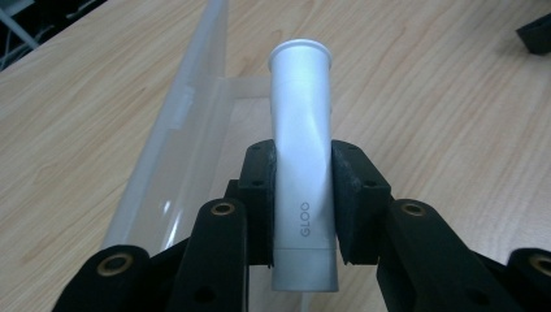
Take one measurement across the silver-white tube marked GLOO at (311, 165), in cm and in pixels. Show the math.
True size ≈ 1.7 cm
Endpoints: (277, 165), (331, 165)
Size in pixels = 331 - 277 = 54 px
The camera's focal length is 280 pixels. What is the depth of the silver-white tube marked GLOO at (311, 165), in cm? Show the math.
Distance from the camera = focal length × true size / size in pixels = 280 × 1.7 / 54 = 8.8 cm
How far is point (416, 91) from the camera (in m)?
0.188
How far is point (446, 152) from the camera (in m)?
0.162
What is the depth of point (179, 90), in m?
0.106
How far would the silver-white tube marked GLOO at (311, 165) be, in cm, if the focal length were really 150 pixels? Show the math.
Distance from the camera = focal length × true size / size in pixels = 150 × 1.7 / 54 = 4.7 cm
